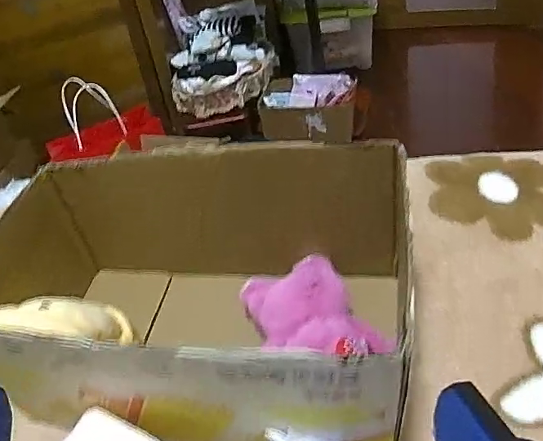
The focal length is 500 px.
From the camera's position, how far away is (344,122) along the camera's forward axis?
1.237 metres

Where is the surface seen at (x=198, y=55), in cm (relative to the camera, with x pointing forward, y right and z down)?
(126.5, -18.4, -43.3)

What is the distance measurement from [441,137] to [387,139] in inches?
5.95

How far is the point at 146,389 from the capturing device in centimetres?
21.9

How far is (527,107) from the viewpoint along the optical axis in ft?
4.546

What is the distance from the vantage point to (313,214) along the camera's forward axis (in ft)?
1.041

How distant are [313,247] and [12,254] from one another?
19.9 centimetres

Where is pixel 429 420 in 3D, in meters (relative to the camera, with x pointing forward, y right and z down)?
(0.260, 0.091, 0.111)

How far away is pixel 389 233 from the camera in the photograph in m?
0.315

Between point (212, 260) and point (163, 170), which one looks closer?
point (163, 170)

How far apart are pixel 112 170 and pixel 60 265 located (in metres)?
0.085

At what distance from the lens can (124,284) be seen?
0.379m

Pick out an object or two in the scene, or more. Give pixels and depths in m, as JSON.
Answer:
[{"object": "corrugated cardboard box", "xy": [193, 402], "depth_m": 0.220}]

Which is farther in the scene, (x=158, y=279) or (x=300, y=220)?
(x=158, y=279)

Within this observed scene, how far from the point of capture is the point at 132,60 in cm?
138.8

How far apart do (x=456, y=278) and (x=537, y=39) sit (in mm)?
1909

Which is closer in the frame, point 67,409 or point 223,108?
point 67,409

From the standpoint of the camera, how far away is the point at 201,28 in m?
1.329
